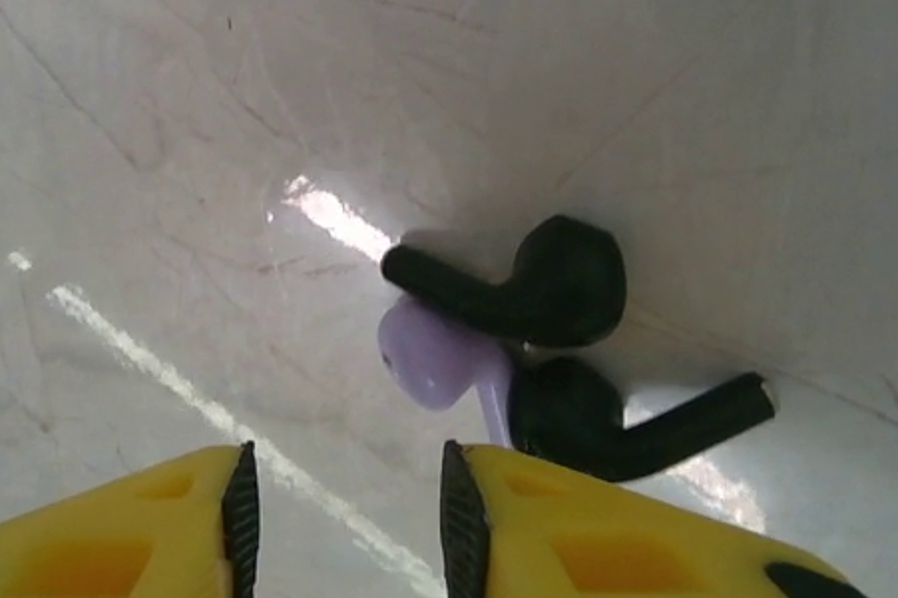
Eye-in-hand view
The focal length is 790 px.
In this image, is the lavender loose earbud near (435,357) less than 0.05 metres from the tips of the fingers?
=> yes
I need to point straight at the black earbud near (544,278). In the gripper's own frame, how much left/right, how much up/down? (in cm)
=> right: 2.4 centimetres, up: 2.0 centimetres
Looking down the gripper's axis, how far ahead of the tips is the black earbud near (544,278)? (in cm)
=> 1.4 centimetres
